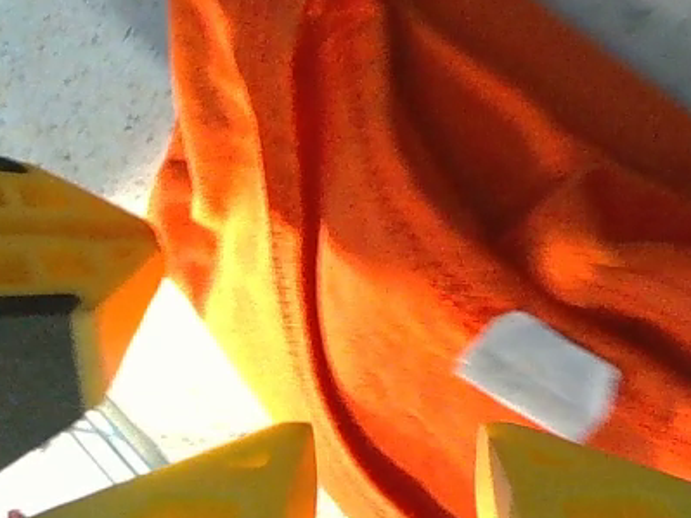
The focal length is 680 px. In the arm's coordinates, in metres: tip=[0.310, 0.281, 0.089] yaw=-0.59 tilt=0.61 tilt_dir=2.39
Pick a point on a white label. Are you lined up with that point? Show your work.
White label: pixel (537, 373)
Where the gripper would land if lowered vertically: (498, 350)
Gap right in the image ~ 0.007 m
Gap up in the image ~ -0.004 m
Image right, in the arm's axes = (cos(yaw), sin(yaw)) = (cos(-0.59), sin(-0.59)) = (0.831, -0.556)
Image up, in the arm's axes = (-sin(yaw), cos(yaw)) = (0.556, 0.831)
Move = gap right * image right + gap up * image up = 0.007 * (0.831, -0.556) + (-0.004) * (0.556, 0.831) = (0.004, -0.007) m
Goal = tip + move = (0.310, 0.281) + (0.004, -0.007) = (0.314, 0.274) m
Distance to move = sqrt(0.004**2 + (-0.007)**2) = 0.008 m
Lined up (within 0.02 m)? 0.008 < 0.02, so yes
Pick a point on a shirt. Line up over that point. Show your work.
Shirt: pixel (418, 181)
Where the gripper would land if lowered vertically: (498, 350)
Gap right in the image ~ -0.022 m
Gap up in the image ~ 0.024 m
Image right, in the arm's axes = (cos(yaw), sin(yaw)) = (cos(-0.59), sin(-0.59)) = (0.831, -0.556)
Image up, in the arm's axes = (-sin(yaw), cos(yaw)) = (0.556, 0.831)
Move = gap right * image right + gap up * image up = -0.022 * (0.831, -0.556) + 0.024 * (0.556, 0.831) = (-0.005, 0.032) m
Goal = tip + move = (0.310, 0.281) + (-0.005, 0.032) = (0.305, 0.313) m
Distance to move = sqrt((-0.005)**2 + 0.032**2) = 0.032 m
Lined up to begin with (within 0.02 m)? 0.032 >= 0.02, so no
